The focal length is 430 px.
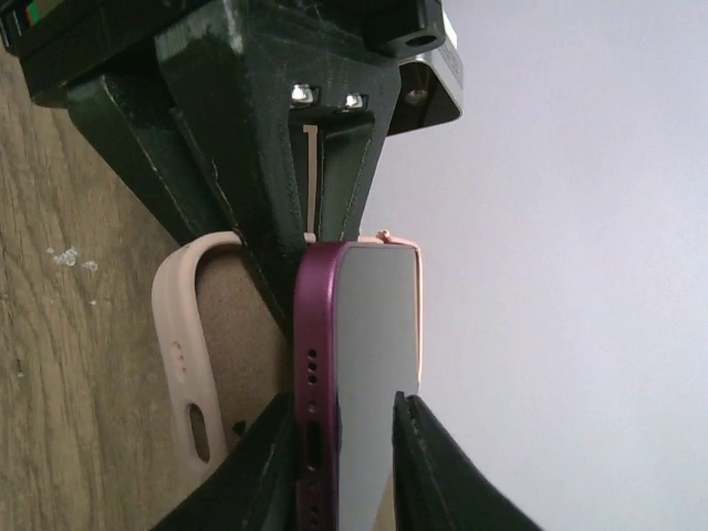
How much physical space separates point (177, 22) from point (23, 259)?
24.6 centimetres

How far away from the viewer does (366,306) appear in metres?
0.10

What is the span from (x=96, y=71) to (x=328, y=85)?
48 millimetres

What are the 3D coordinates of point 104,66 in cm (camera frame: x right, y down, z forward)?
(-5.0, -4.0, 8.7)

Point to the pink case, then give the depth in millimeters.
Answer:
(188, 365), 82 millimeters

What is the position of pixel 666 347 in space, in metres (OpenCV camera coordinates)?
(0.322, 0.084, 0.437)

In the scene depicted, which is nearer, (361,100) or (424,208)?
(361,100)

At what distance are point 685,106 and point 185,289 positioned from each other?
54.6cm

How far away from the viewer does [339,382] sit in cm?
8.1

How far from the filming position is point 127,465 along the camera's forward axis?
0.27 m

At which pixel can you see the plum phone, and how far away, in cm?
(365, 332), 9.9 cm

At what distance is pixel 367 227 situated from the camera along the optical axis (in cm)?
63.8

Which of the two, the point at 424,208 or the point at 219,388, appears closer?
the point at 219,388

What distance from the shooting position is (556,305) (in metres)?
0.49

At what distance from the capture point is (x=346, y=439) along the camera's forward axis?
87mm

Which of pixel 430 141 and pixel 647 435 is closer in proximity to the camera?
pixel 647 435

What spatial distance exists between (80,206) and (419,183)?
422mm

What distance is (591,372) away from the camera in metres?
0.47

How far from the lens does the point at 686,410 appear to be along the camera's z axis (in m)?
0.42
